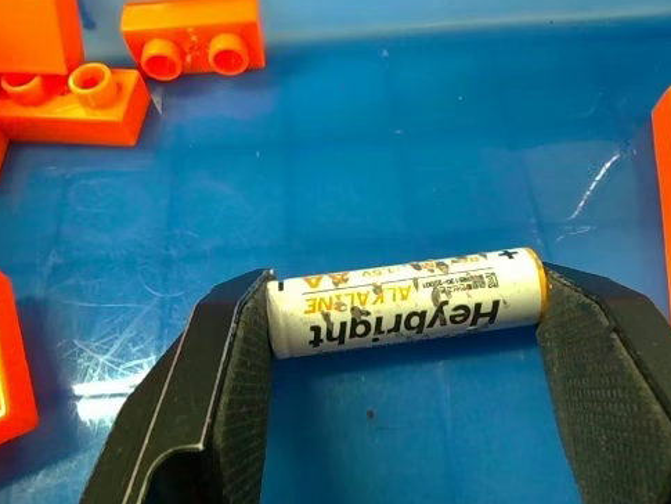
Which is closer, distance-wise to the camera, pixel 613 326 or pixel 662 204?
pixel 613 326

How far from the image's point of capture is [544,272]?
98mm

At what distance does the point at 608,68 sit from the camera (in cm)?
13.8

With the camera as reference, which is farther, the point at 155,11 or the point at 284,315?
the point at 155,11

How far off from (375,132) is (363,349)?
5.2cm

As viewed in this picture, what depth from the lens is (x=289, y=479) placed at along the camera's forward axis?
0.308 ft

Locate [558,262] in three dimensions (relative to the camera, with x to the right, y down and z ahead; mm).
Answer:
(45, 2, 112)

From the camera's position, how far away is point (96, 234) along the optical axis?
0.378 ft

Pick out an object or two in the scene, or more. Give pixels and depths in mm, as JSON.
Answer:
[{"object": "battery", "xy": [404, 302], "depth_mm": 95}]

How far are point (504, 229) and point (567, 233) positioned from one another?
1.3cm

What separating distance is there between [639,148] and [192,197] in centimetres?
10.3

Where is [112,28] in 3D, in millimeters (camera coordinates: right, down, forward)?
(-54, -55, 130)

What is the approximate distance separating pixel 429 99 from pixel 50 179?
91mm

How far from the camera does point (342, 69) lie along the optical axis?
13.6 cm

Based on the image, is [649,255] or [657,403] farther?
[649,255]

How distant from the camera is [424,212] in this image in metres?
0.12

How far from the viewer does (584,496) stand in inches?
3.23

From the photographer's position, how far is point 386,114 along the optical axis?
0.13 metres
